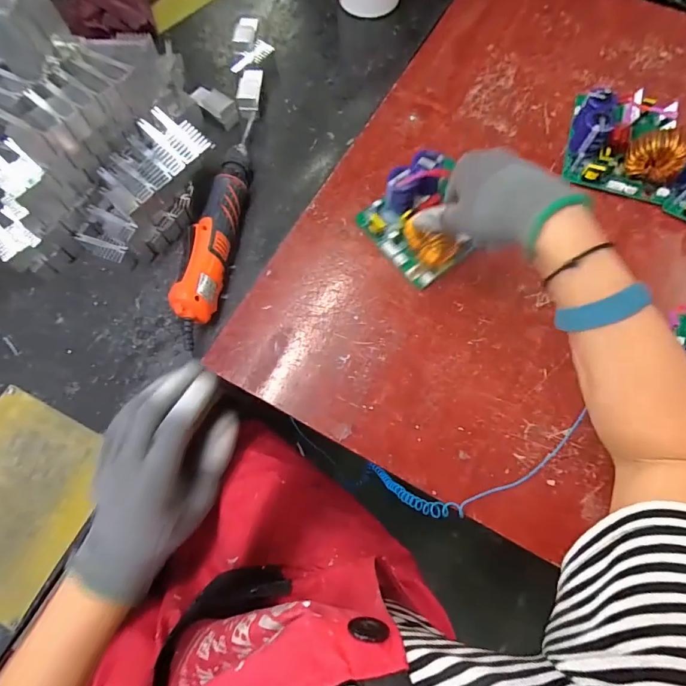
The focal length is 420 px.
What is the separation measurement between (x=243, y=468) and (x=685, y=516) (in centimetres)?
50.0

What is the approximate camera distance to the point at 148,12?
61.7 cm

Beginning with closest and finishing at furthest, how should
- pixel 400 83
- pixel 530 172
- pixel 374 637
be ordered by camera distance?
pixel 374 637 < pixel 530 172 < pixel 400 83

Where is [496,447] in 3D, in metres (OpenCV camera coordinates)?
(0.149, 0.102, 0.408)

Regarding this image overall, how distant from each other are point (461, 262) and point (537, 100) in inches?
11.30

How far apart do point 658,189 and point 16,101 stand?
0.712 metres

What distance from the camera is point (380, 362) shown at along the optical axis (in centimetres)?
44.0

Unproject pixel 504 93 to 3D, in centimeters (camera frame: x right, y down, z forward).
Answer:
(22.1, -34.2, 57.3)

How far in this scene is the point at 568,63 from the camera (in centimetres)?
59.0

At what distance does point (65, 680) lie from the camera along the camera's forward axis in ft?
0.919

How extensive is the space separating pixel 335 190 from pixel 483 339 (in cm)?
25.4

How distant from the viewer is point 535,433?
0.413m

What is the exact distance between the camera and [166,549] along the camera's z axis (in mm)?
294

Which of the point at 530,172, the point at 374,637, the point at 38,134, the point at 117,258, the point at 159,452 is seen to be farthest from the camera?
the point at 117,258

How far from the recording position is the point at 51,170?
421mm

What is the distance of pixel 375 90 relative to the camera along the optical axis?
57.9 centimetres

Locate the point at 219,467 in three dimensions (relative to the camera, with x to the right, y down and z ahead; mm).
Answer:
(-90, 90, 305)

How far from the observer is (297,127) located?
1.854 ft

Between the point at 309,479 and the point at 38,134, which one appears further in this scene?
the point at 309,479

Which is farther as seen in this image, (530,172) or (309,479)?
(309,479)

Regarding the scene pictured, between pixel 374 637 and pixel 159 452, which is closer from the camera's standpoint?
pixel 374 637

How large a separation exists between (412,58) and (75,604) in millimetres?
719

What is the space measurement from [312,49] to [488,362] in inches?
20.62
